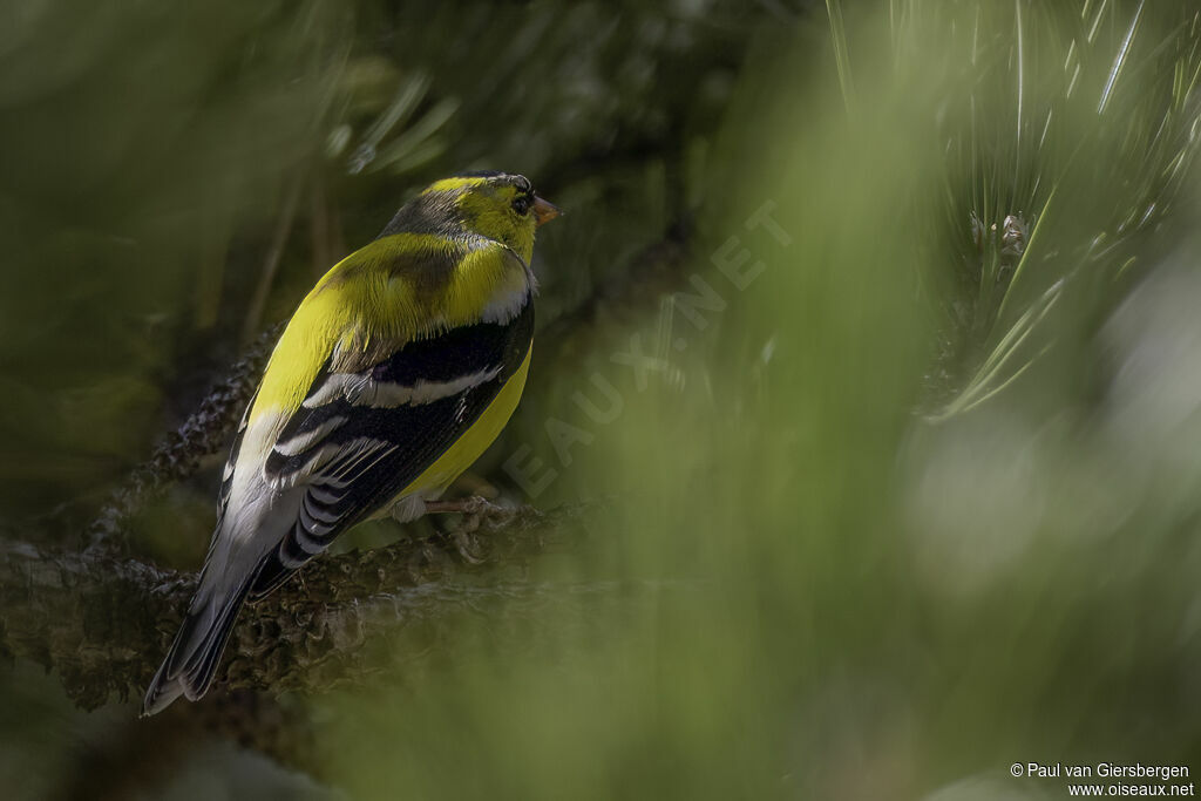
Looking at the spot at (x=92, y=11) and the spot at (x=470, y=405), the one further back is the spot at (x=470, y=405).
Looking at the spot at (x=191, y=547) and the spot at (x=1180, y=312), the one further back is the spot at (x=191, y=547).
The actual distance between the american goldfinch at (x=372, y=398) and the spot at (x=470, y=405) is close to 0.7 in.
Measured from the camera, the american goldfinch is 9.0 in away.
